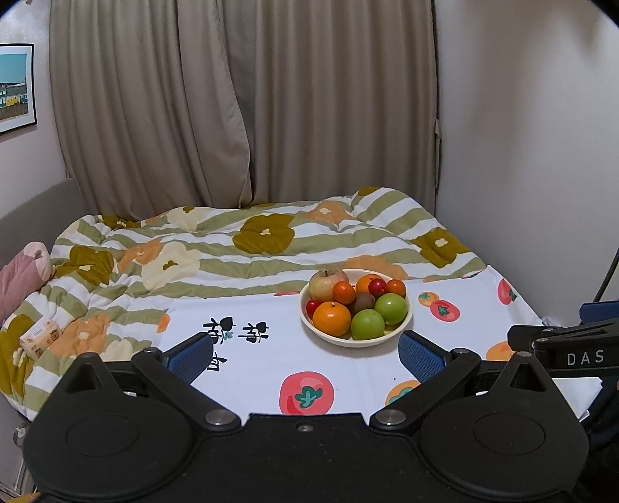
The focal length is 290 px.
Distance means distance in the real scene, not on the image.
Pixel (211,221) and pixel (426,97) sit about 129.1 cm from each other.
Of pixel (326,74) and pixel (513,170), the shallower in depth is pixel (513,170).
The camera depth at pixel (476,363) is 8.3 cm.
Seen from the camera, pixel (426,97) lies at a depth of 124.1 cm.
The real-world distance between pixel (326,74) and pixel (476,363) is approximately 149.2 cm.
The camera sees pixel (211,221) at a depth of 130.8 cm.
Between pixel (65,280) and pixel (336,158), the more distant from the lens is pixel (336,158).
